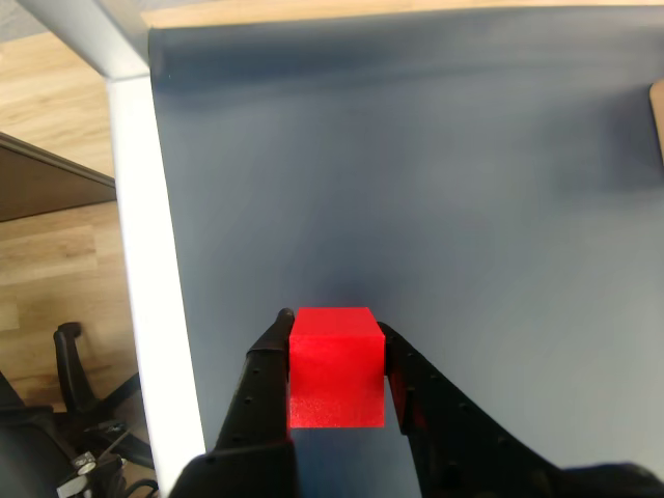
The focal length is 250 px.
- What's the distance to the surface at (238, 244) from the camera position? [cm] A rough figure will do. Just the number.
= 20
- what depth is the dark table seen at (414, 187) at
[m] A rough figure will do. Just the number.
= 0.20
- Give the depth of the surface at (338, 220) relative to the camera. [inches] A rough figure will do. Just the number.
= 8
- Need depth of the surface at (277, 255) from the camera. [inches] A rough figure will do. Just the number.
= 8
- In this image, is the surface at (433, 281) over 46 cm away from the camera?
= No.
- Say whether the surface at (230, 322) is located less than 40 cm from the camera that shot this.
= Yes.
